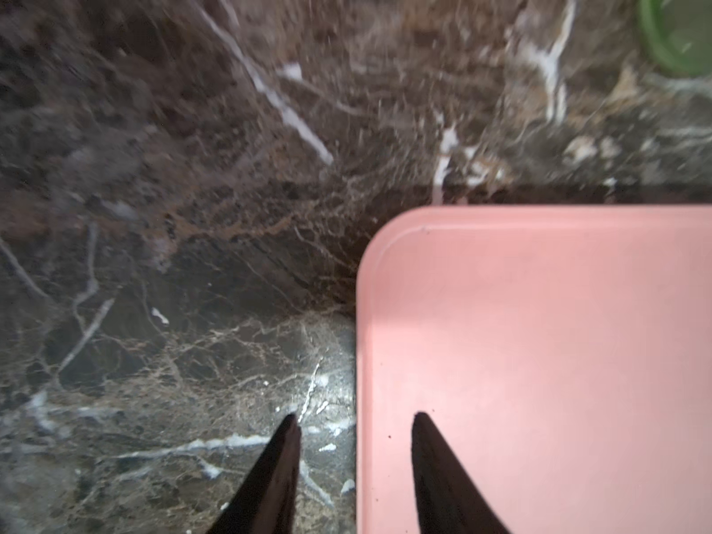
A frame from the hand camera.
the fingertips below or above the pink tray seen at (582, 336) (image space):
below
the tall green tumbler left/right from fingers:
right 0.150 meters
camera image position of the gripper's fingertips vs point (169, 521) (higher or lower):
higher
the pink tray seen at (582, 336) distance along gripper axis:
0.058 meters
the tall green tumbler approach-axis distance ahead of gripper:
0.090 meters
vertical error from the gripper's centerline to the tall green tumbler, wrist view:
up 0.109 meters
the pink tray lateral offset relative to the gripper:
right 0.120 meters
